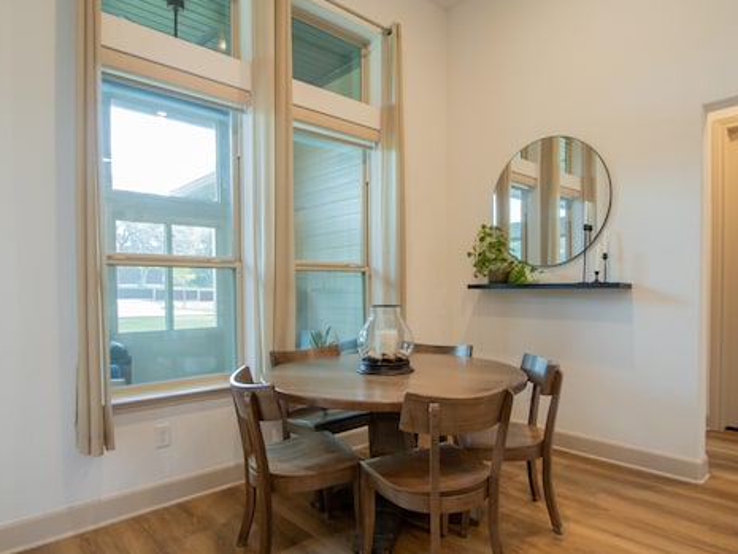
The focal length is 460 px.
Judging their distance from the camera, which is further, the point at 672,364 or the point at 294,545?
the point at 672,364

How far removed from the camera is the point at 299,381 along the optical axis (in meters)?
2.10

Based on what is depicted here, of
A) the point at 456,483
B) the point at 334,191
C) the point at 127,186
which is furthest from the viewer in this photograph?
the point at 334,191

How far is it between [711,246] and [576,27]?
2134mm

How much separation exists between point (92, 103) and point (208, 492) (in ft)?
7.09

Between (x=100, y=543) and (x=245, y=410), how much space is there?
1114mm

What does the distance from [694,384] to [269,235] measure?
9.07ft

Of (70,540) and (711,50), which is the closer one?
(70,540)

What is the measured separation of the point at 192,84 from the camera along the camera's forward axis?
9.02 ft

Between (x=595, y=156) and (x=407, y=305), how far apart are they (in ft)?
5.96

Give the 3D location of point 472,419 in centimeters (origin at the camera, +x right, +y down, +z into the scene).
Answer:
(38, 52, 165)

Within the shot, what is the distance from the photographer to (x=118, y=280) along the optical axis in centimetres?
259

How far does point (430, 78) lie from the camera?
161 inches

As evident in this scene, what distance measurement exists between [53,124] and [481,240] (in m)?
2.86

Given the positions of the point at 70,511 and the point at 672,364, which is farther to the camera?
the point at 672,364

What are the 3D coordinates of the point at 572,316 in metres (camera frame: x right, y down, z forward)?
(1.50, 0.29, 3.31)

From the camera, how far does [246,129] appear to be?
2992 millimetres

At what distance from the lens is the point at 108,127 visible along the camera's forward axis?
2592 millimetres

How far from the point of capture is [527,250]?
3.55 meters

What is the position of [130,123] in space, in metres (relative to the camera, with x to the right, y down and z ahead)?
(-1.32, -0.85, 2.67)

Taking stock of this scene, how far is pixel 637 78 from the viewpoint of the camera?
9.84 feet

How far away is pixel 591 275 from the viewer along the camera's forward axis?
3.18m

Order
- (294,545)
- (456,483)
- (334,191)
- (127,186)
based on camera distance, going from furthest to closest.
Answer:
(334,191) → (127,186) → (294,545) → (456,483)
